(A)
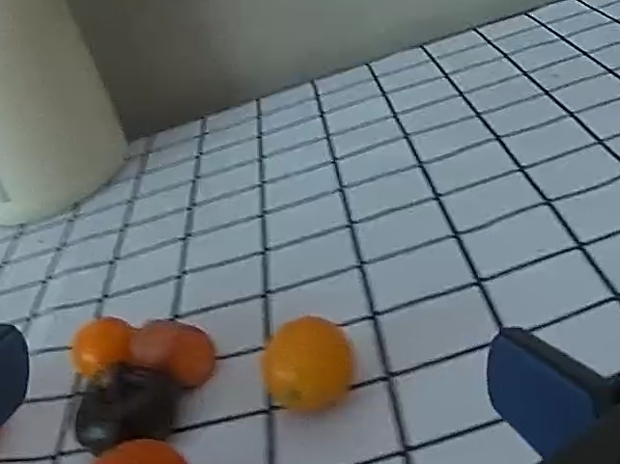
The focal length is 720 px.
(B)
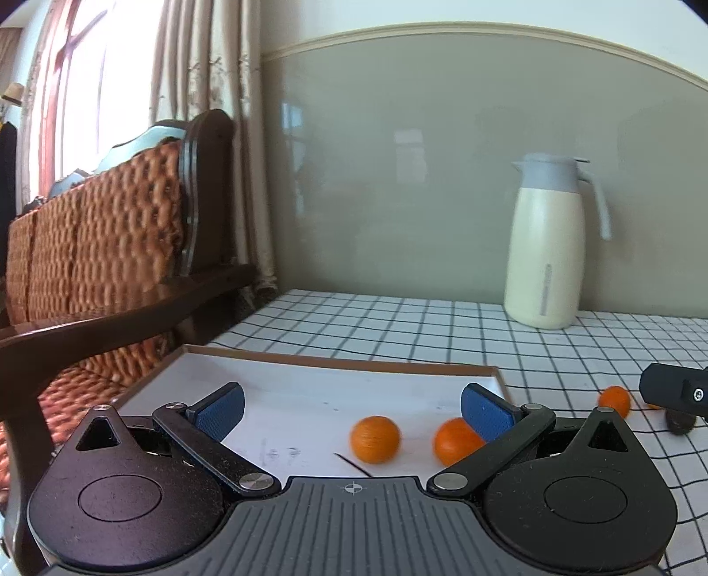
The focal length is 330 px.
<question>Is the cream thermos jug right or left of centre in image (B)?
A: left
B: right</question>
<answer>B</answer>
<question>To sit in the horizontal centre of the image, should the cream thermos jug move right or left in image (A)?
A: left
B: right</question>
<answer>B</answer>
